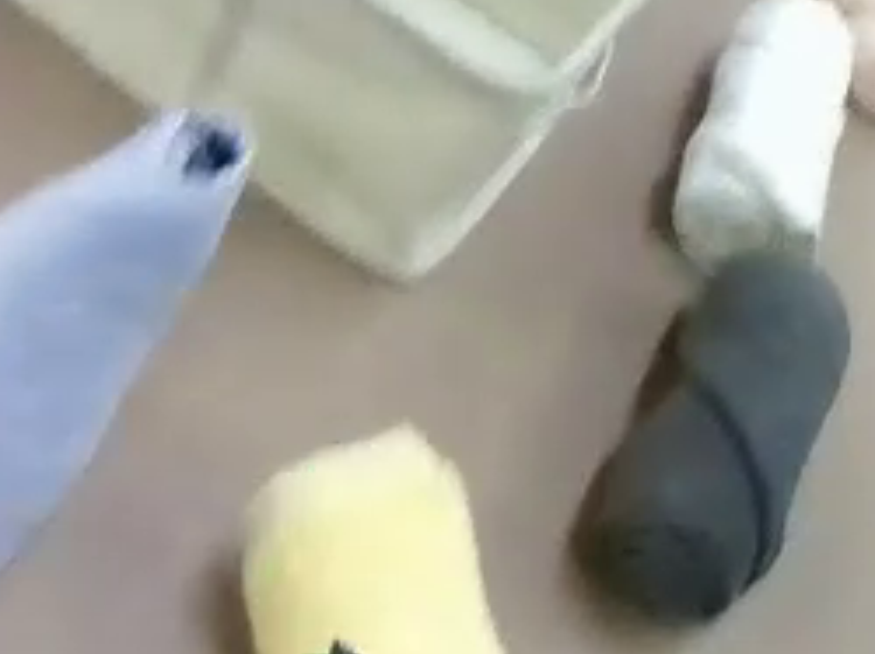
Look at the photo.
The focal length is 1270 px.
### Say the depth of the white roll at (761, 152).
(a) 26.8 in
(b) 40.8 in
(a)

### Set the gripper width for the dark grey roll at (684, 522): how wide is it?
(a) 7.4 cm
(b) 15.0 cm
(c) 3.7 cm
(a)

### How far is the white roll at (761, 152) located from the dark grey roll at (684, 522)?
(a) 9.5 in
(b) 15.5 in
(a)

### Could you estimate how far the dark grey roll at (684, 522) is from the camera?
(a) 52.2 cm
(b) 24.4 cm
(a)

